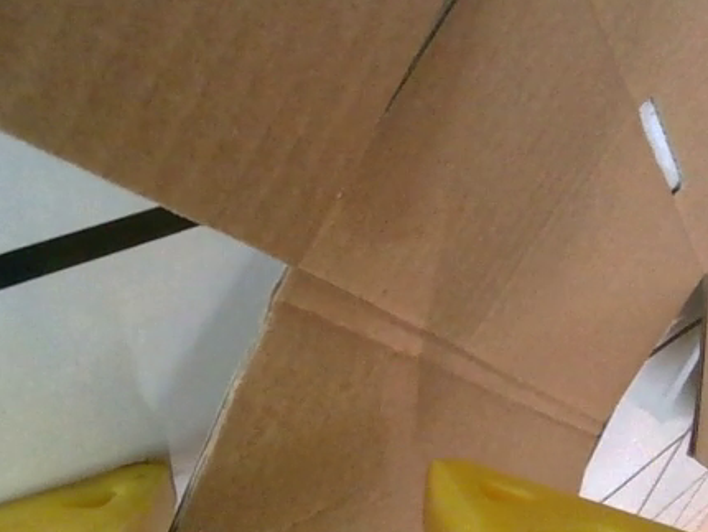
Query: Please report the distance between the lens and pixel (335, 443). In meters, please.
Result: 0.099 m
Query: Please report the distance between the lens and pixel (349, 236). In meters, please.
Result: 0.080 m
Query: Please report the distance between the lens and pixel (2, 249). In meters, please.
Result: 0.055 m
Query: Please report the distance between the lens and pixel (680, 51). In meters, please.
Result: 0.113 m
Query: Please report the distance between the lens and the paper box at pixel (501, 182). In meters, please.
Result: 0.097 m
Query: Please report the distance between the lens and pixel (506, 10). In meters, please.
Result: 0.079 m
